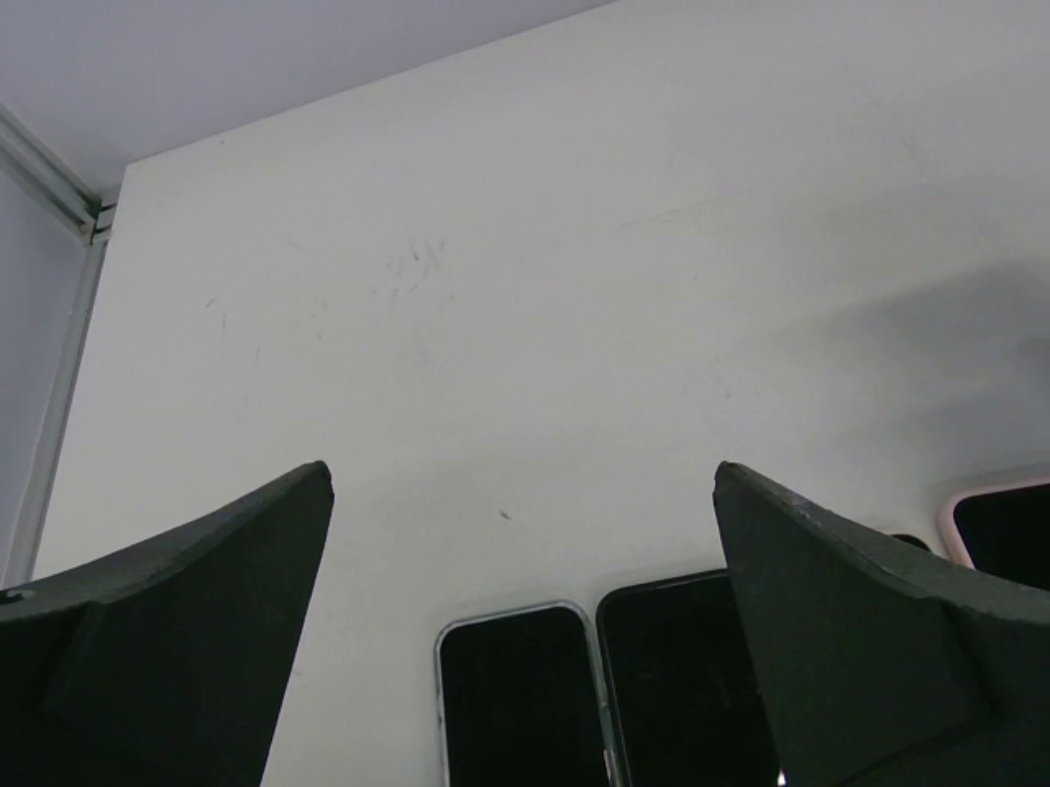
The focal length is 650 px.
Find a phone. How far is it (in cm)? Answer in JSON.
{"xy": [519, 705], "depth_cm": 28.0}
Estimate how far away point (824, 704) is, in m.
0.095
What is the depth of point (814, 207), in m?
0.389
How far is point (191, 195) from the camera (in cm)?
54.7
